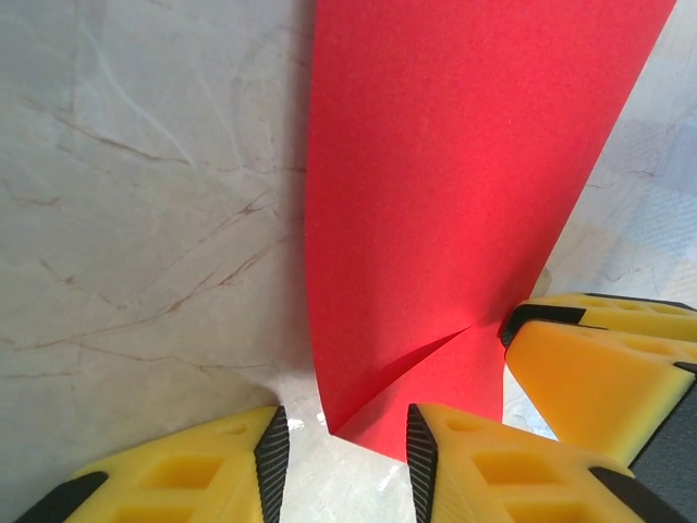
Of the two, the surface at (581,421) and the surface at (266,481), the farther is the surface at (581,421).
Of the two, the surface at (646,222) and the surface at (315,199), the farther is the surface at (646,222).
The z-distance from the camera to the surface at (332,204) is 73 mm.
The camera sees the surface at (331,328) at a depth of 84 mm.
The surface at (673,381) appears at a camera distance of 91 mm.
The estimated distance from the surface at (646,222) to the surface at (332,204) is 183 mm.
The distance separating the surface at (266,481) and the surface at (673,381) is roughly 87 mm.
